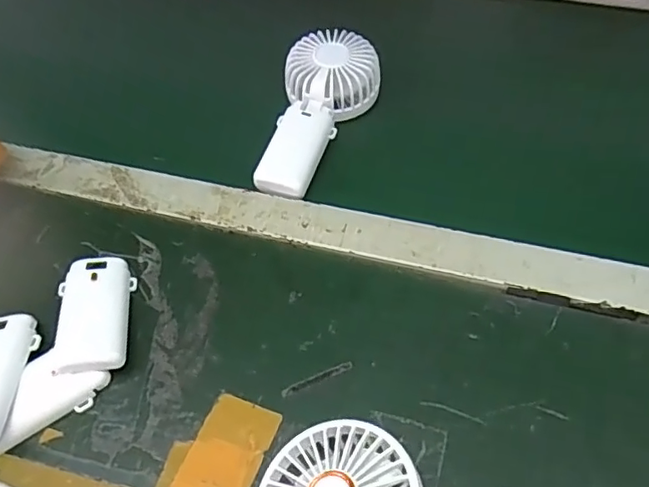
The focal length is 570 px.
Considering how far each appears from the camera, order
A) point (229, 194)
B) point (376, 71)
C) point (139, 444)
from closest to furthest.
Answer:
point (139, 444), point (229, 194), point (376, 71)

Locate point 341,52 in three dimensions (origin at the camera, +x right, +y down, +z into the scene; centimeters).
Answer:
(1.5, -17.0, 50.5)

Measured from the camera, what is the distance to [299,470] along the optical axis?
0.317 metres

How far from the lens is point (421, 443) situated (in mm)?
355

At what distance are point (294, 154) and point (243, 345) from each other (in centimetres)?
16.8

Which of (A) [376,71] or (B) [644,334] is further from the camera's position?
(A) [376,71]

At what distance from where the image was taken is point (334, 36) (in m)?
0.517

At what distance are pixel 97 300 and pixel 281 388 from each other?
14.2 cm

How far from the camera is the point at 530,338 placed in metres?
0.397

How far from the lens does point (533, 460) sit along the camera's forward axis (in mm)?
348

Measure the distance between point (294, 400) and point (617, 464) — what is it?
20.3cm

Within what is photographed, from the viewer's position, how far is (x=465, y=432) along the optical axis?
14.16 inches

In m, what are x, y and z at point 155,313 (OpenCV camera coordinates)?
(-0.122, 0.051, 0.409)

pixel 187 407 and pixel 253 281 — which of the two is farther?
pixel 253 281

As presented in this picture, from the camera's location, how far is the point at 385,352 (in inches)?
15.37

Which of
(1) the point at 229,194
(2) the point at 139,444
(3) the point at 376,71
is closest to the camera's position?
(2) the point at 139,444

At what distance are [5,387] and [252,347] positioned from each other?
15.7 cm

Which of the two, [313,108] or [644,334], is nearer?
[644,334]

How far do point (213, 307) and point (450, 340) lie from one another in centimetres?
17.2

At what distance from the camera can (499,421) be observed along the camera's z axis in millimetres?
364

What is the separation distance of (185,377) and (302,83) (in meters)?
0.276

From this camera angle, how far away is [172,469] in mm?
346

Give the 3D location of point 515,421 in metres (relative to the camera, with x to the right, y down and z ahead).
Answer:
(0.122, 0.114, 0.364)
